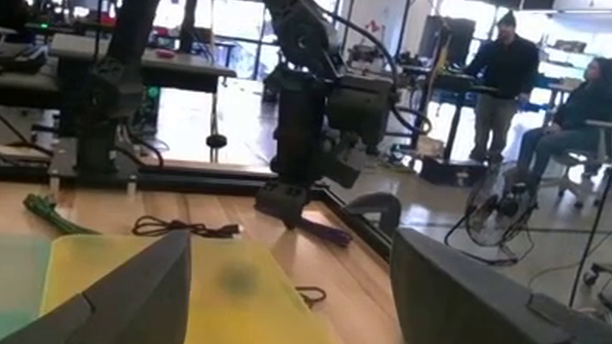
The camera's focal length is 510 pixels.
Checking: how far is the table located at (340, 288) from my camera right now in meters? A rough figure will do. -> 0.6m.
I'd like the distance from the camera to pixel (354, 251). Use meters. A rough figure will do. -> 0.7m.
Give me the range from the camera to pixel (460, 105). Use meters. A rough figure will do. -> 4.6m.
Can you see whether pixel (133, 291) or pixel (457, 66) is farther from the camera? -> Pixel (457, 66).
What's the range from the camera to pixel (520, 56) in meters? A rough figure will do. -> 4.2m.
